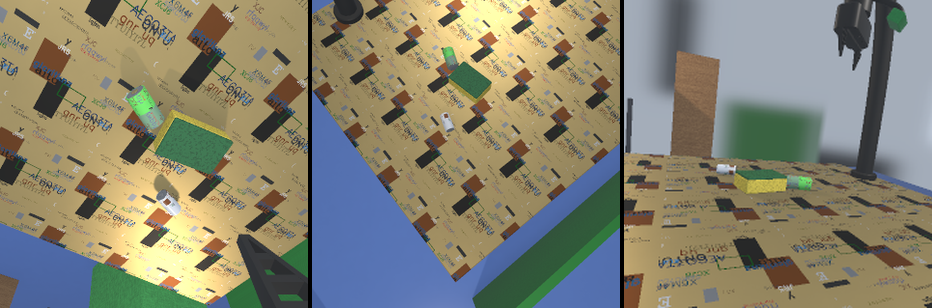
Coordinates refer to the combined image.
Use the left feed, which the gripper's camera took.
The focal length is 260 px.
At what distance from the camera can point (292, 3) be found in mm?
362

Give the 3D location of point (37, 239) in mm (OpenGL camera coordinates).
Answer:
(-796, -583, -1700)

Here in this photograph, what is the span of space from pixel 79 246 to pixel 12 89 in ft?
1.19

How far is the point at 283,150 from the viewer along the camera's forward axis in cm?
48.9

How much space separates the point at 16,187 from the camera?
18.30 inches

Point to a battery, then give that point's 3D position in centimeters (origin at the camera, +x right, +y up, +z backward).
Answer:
[145, 107], at (-1.4, 6.8, -37.9)

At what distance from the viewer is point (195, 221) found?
56.2 centimetres

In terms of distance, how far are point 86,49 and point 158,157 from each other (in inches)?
8.50

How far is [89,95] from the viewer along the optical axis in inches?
15.43

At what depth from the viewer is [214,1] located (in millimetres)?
348

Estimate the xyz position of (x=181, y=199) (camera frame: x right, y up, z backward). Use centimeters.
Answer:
(5.3, -9.0, -52.5)

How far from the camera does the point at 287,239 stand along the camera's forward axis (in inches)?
24.59

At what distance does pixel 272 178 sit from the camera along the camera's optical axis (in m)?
0.52

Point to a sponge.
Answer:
(191, 142)

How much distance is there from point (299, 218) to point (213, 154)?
29.9 cm
